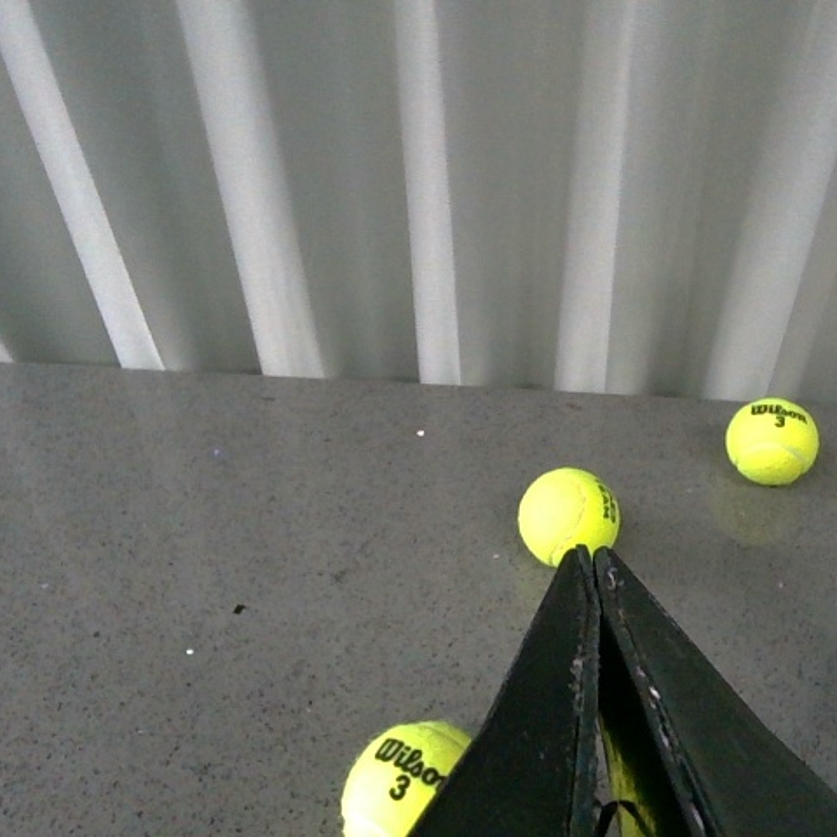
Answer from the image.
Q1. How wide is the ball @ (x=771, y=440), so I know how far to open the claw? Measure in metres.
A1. Probably around 0.069m.

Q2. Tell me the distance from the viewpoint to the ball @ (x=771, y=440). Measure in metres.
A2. About 0.526m.

